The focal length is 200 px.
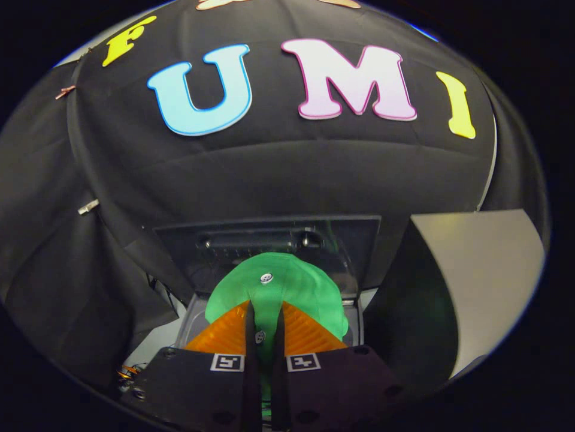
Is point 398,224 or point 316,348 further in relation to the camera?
point 398,224

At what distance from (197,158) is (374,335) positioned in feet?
2.233

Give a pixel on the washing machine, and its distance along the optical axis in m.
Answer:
(191, 327), 0.311 m

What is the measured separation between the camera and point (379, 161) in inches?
20.26

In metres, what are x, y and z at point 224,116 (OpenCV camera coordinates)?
(-0.160, -0.312, 0.446)

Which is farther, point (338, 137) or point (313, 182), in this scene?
point (313, 182)

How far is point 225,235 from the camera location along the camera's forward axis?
0.889 ft

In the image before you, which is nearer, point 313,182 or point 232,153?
point 232,153

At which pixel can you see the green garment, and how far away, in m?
(292, 287), 0.142 m

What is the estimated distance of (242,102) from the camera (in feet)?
1.396

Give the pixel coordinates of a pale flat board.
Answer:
(483, 275)

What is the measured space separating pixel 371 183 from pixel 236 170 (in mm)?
404

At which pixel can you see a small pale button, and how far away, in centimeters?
(266, 278), 14.7 centimeters

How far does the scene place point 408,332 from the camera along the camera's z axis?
17.9 cm

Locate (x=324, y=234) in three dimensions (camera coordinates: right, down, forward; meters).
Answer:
(0.050, 0.029, 0.262)

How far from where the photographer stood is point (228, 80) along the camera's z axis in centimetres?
38.1

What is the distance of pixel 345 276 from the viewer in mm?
311

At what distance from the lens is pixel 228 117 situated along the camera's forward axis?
44.9 cm

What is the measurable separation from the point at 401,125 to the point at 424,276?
487mm

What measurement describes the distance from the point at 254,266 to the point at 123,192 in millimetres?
768

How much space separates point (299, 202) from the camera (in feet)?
1.984
